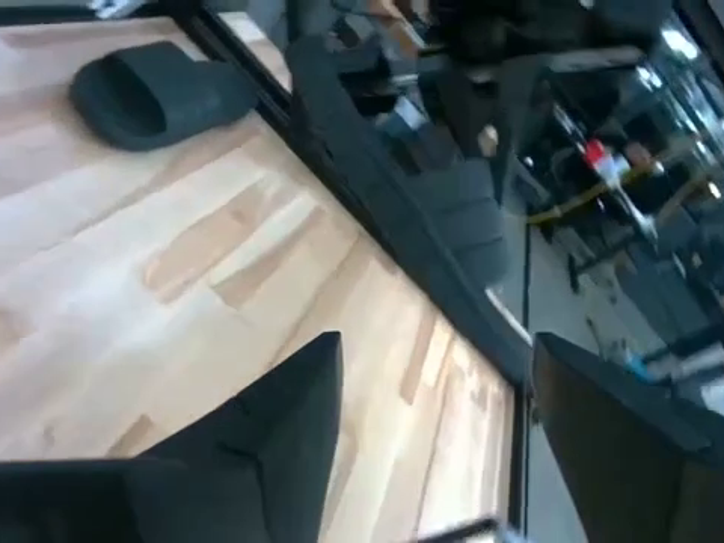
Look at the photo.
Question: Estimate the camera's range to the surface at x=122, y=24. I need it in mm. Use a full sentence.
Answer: The surface at x=122, y=24 is at a depth of 576 millimeters.

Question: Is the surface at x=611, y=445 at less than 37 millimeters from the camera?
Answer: No.

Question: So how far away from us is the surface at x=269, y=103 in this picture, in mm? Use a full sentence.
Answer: Seen from the camera, the surface at x=269, y=103 lies at a depth of 680 millimeters.

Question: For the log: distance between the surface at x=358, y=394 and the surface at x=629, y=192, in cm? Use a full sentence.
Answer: In the real scene, the surface at x=358, y=394 and the surface at x=629, y=192 are separated by 464.1 centimeters, point to point.

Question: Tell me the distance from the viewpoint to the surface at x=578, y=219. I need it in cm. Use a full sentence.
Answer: The surface at x=578, y=219 has a depth from the camera of 462.6 centimeters.

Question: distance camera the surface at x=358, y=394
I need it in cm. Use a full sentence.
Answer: The z-distance from the camera to the surface at x=358, y=394 is 52.2 centimeters.

